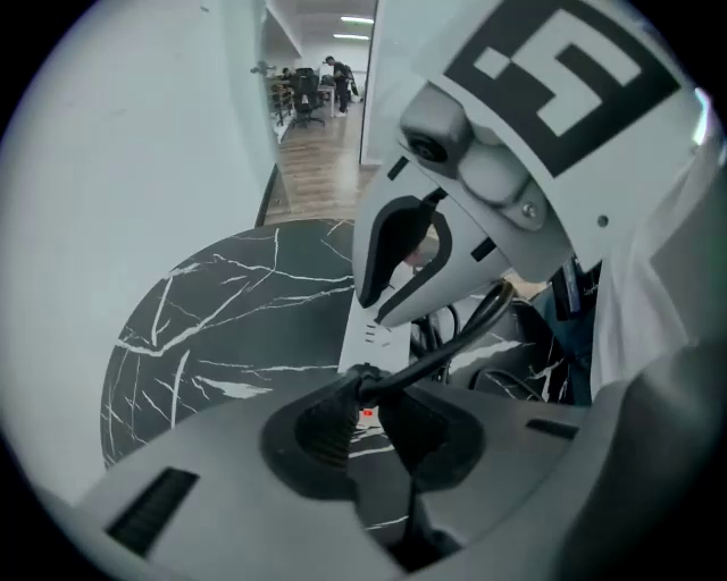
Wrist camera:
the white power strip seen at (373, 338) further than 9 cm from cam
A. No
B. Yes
B. Yes
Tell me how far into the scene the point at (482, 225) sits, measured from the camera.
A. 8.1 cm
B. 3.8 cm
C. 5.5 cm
A. 8.1 cm
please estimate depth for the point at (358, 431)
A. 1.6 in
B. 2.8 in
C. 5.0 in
C. 5.0 in
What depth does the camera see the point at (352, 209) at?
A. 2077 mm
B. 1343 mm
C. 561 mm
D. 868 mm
B. 1343 mm
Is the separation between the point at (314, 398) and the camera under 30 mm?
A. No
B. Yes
A. No
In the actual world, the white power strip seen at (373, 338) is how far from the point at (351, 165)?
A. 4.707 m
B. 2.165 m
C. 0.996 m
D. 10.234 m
B. 2.165 m
